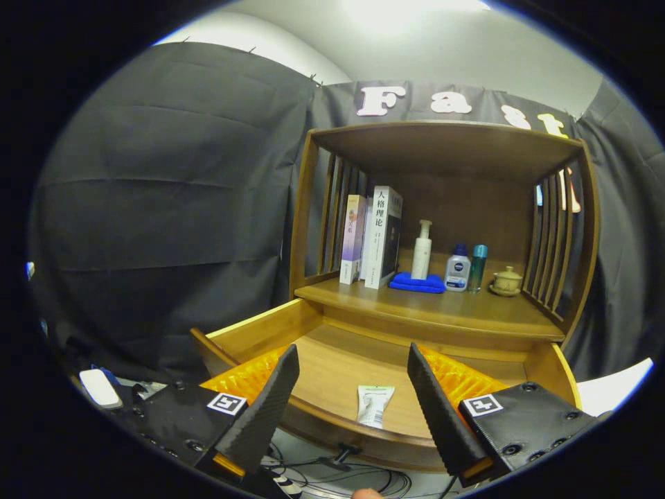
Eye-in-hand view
[INFO] small white packet in view: true
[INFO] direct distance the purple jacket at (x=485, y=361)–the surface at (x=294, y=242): can't see any purple jacket
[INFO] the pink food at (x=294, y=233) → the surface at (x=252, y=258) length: not in this picture
[INFO] the small lidded pot range from camera: 44.1 cm
[INFO] folded blue cloth position in the image: (x=417, y=283)
[INFO] small white-and-blue bottle pixel: (x=458, y=268)
[INFO] camera range to the surface at (x=454, y=191): 59.6 cm
